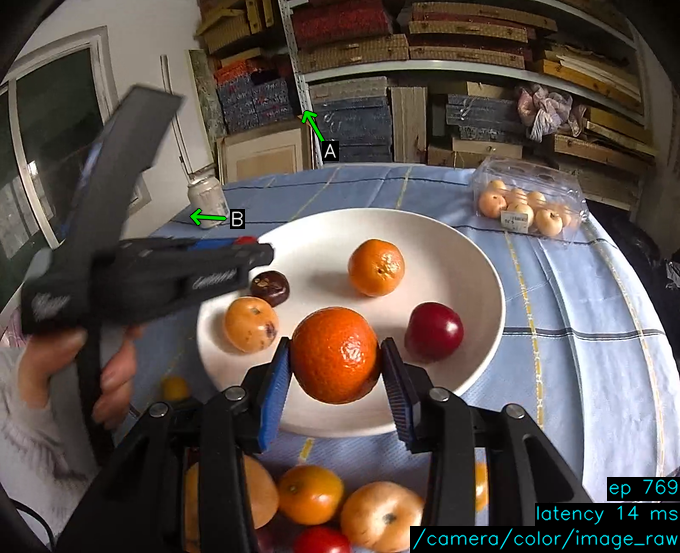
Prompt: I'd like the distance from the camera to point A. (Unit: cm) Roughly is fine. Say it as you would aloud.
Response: One hundred fifteen centimetres

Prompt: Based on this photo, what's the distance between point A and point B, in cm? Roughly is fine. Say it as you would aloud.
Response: Ninety-nine centimetres

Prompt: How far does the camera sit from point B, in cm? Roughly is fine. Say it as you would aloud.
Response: Fifty centimetres

